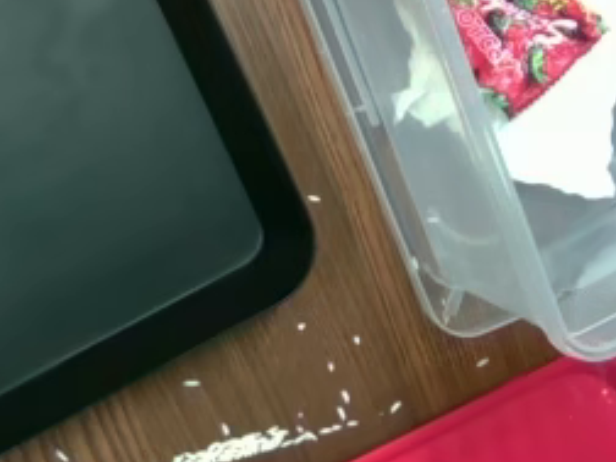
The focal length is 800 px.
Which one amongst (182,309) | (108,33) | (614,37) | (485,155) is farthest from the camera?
(614,37)

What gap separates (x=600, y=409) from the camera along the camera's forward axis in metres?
0.41

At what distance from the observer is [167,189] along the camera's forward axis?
1.082 feet

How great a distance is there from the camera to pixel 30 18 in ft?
1.00

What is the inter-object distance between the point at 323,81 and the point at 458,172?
0.07 meters

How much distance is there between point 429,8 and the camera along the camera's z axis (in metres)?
0.25

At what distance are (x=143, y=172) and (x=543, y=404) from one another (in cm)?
22.3

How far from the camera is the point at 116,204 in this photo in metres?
0.32

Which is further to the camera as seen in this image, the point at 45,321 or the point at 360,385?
the point at 360,385

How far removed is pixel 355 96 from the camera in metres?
0.35

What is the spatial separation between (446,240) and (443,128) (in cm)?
5.4

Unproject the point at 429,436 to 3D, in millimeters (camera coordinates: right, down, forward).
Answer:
(55, 95, 379)

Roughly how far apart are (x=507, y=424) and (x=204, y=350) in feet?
0.50

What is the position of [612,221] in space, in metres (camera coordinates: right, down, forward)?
(0.148, -0.005, 0.397)

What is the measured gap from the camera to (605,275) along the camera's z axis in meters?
0.39

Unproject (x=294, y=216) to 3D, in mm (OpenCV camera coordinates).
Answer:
(-6, -7, 347)

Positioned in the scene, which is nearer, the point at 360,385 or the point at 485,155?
the point at 485,155

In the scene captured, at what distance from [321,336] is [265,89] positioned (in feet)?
0.37

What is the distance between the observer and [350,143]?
1.165ft

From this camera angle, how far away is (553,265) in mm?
389

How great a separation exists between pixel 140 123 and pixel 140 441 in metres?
0.13

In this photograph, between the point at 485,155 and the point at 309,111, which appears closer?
the point at 485,155

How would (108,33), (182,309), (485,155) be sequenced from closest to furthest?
1. (485,155)
2. (108,33)
3. (182,309)
